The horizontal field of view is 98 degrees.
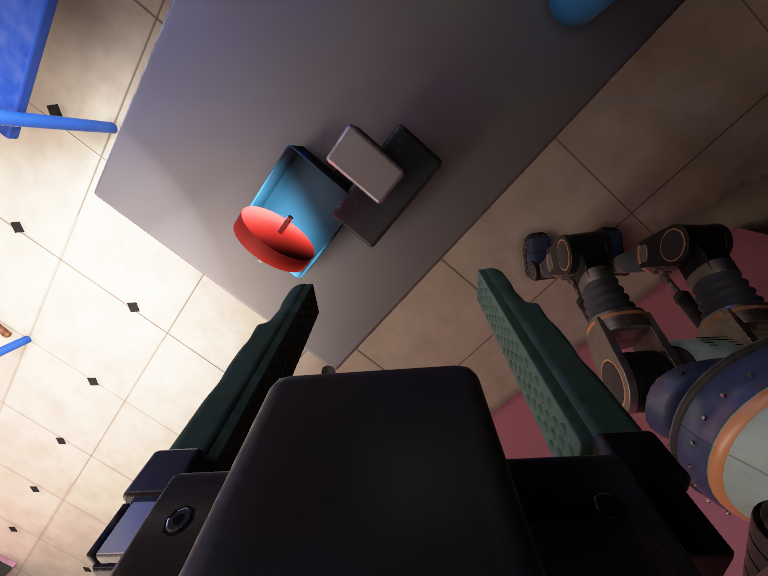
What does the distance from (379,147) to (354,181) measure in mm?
58

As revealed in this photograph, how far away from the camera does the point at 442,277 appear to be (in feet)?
4.76

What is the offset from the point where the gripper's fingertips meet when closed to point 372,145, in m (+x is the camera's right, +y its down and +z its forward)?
(-0.021, -0.195, 0.286)

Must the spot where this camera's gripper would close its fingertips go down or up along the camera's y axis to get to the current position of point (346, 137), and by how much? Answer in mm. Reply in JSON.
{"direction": "up", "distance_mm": 205}

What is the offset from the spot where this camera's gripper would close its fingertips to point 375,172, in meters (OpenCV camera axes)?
(-0.018, -0.162, 0.298)

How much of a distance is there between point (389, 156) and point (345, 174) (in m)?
0.07

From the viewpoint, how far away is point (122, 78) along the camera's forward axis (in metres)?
1.30

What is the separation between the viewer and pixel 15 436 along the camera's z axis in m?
2.15

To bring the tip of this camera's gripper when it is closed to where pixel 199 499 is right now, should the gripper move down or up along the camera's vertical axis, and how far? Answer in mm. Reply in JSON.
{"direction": "down", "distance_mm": 35}

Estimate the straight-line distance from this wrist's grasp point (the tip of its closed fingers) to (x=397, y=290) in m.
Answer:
0.49

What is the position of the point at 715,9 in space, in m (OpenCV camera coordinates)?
(1.027, -0.863, 1.041)

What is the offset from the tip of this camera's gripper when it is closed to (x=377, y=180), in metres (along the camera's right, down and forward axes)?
(-0.015, -0.152, 0.301)

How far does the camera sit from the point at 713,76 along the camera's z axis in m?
1.10

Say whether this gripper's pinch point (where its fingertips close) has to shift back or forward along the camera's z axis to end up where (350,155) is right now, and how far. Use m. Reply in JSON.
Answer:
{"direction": "forward", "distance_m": 0.293}

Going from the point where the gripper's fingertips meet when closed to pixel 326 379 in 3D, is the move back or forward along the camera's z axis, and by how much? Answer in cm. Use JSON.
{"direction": "back", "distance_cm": 11.9}

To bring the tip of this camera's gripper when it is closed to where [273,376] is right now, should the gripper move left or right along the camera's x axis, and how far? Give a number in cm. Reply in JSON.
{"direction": "left", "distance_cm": 4.3}

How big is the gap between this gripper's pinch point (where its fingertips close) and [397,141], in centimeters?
40.2

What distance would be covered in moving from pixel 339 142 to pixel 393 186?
0.307ft

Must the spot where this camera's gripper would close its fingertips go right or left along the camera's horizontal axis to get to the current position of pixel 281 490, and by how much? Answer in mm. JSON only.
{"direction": "left", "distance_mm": 16}

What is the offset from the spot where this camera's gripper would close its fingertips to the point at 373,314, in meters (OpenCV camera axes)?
(-0.027, 0.052, 0.512)
